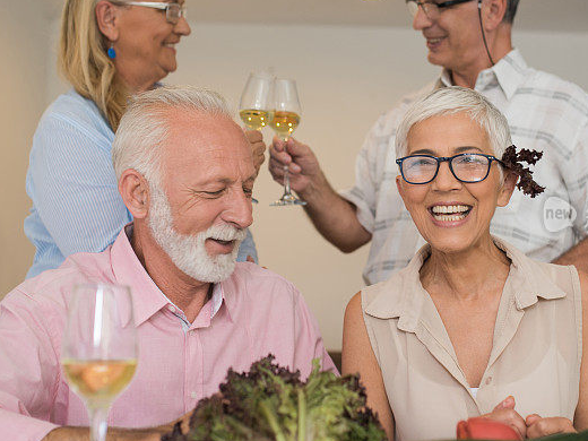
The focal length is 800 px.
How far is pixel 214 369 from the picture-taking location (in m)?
1.79

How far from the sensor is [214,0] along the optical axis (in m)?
5.35

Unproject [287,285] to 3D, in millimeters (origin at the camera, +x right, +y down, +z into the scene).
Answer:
(-15, 167, 2059)

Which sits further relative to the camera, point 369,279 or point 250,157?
point 369,279

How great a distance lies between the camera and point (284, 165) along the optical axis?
8.47 ft

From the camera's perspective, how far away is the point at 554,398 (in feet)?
5.71

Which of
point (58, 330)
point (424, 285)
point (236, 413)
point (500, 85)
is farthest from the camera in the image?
point (500, 85)

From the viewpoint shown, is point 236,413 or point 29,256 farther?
point 29,256

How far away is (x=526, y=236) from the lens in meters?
2.58

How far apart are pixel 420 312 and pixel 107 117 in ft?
3.52

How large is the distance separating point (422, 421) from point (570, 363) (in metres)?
0.36

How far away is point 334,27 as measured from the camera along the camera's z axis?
577 cm

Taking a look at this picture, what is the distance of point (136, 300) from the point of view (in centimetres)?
177

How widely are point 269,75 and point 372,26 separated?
143 inches

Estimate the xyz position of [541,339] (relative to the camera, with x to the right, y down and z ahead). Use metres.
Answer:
(0.56, 0.27, 1.79)

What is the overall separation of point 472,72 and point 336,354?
2238mm

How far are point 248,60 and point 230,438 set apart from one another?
491cm

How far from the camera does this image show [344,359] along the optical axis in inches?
74.3

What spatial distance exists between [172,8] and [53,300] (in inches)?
46.5

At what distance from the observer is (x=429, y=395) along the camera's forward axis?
1.78 m

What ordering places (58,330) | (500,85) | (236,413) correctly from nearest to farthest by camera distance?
(236,413) < (58,330) < (500,85)

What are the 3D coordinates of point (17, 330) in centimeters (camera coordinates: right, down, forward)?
(-53, 21, 159)

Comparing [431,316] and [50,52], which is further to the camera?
[50,52]
